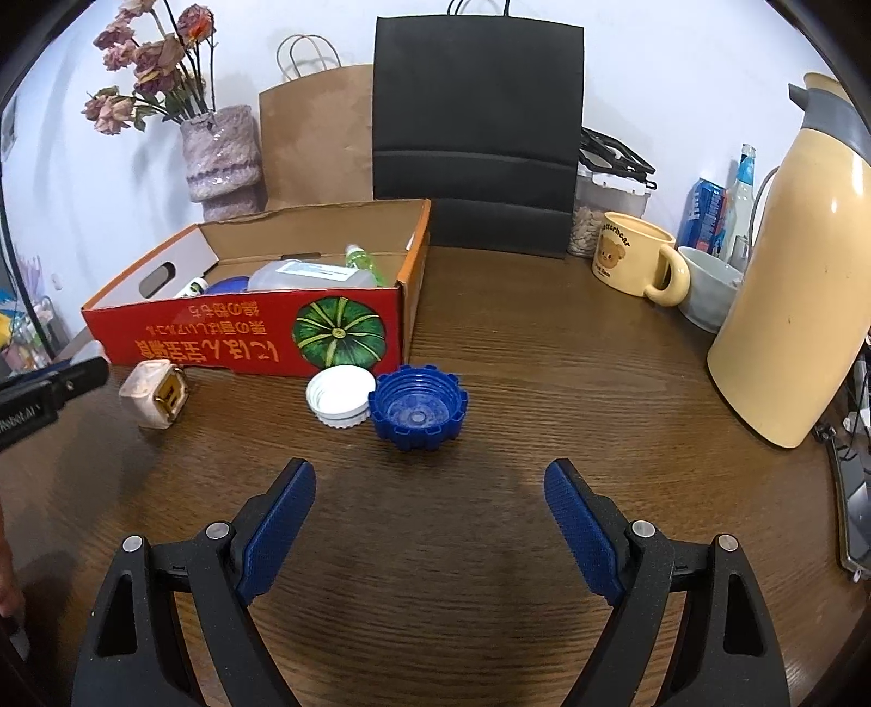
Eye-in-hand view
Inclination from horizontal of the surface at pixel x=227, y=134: 90 degrees
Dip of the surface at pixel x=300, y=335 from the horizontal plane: 87 degrees
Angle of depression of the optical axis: 38 degrees
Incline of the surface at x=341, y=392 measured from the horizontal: 4 degrees
